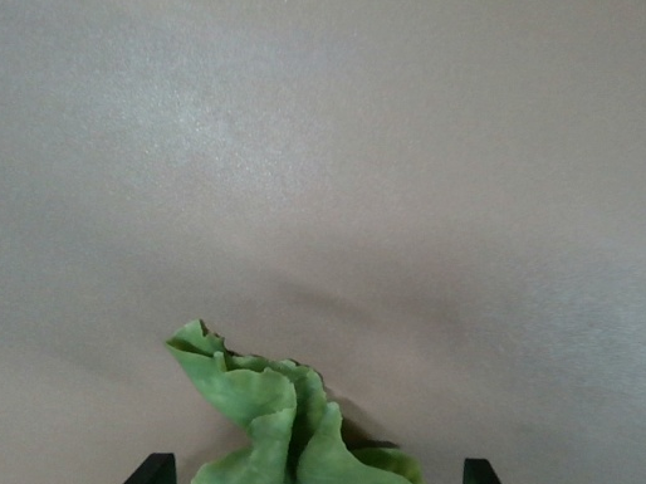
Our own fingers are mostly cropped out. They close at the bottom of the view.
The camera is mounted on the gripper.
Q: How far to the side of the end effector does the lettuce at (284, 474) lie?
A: 1.7 centimetres to the left
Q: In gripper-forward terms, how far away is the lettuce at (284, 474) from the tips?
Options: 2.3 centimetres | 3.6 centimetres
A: 3.6 centimetres
